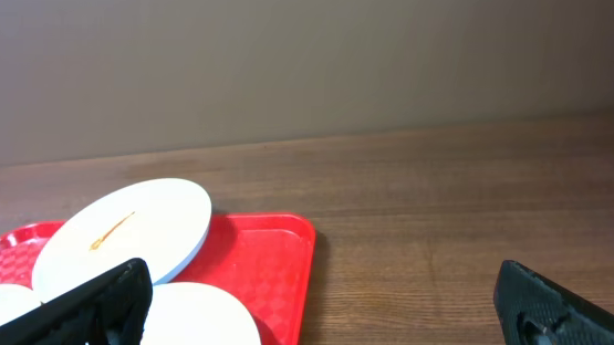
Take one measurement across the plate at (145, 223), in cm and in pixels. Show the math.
Actual size ≈ 18.3 cm
Opposite edges: (42, 249), (208, 223)
Size in the image = sqrt((208 - 42)^2 + (249 - 223)^2) = 168 px
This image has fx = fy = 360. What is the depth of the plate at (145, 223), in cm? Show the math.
Depth = focal length * actual size / size in the image = 360 * 18.3 / 168 = 39.2 cm
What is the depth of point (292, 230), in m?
0.400
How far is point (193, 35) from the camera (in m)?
0.570
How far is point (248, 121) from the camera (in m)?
0.630
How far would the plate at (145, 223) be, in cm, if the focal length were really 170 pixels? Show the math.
Depth = focal length * actual size / size in the image = 170 * 18.3 / 168 = 18.5 cm
